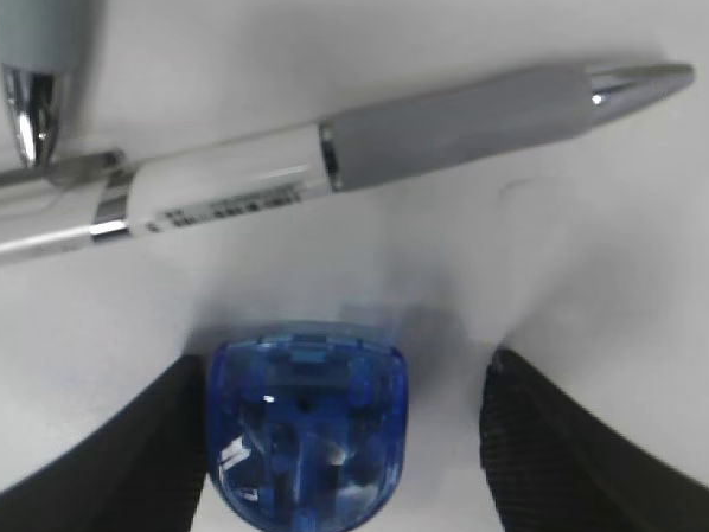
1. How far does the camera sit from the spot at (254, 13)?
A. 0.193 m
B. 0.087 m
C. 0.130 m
B
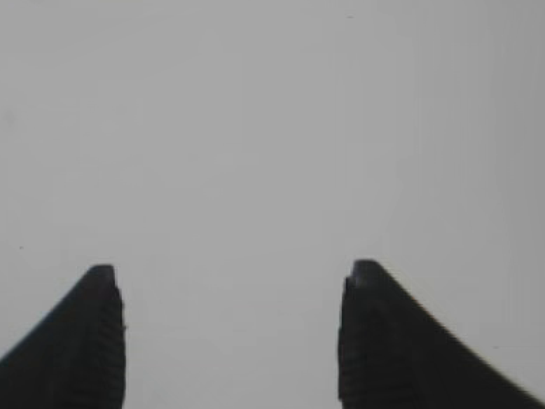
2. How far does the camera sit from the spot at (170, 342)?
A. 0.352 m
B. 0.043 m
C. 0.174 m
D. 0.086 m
A
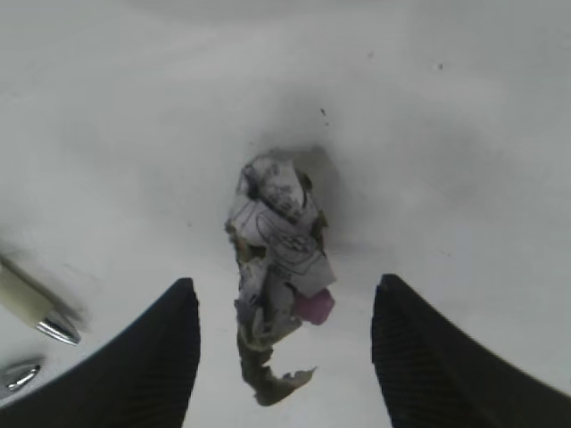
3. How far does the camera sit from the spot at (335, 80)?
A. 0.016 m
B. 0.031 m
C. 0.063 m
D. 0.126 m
D
